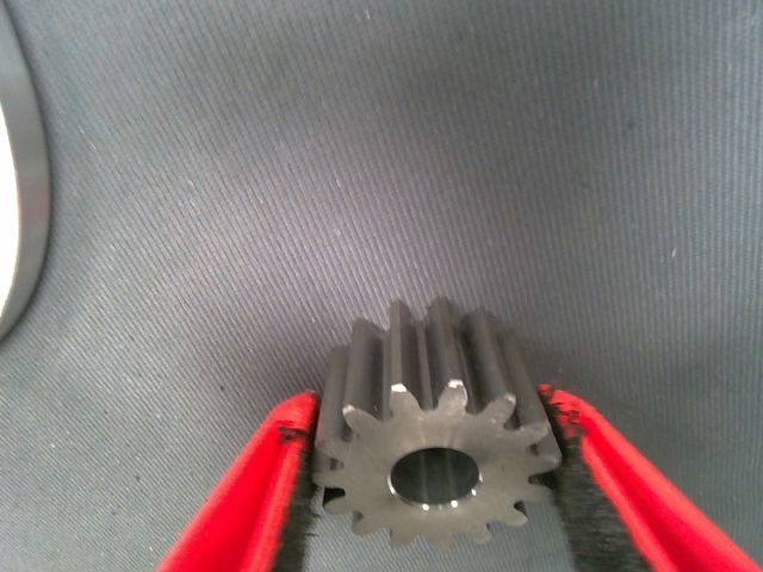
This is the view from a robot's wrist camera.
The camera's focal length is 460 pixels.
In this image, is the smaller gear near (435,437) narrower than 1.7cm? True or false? false
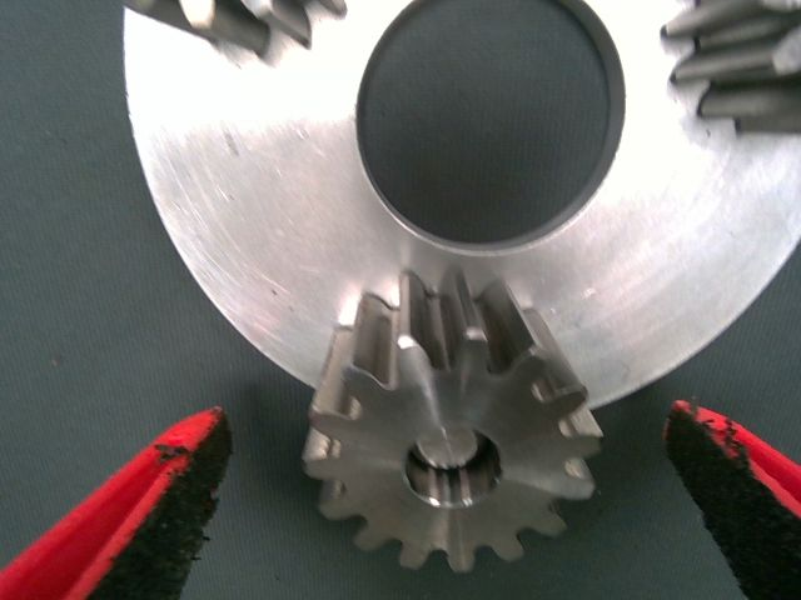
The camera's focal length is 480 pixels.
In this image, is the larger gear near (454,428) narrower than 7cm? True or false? true
